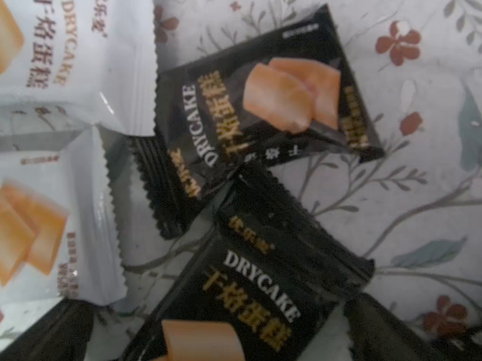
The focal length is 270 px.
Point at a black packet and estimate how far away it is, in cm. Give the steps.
Position in the image: (211, 135)
Endpoints: (138, 164), (355, 80)
Size in pixels = sqrt((355 - 138)^2 + (164 - 80)^2) = 233 px
Physical size ≈ 7.8 cm
Depth = focal length * physical size / size in pixels = 270 * 7.8 / 233 = 9.0 cm
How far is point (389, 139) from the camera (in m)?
0.105
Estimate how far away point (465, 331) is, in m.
0.098
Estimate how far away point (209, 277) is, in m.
0.087
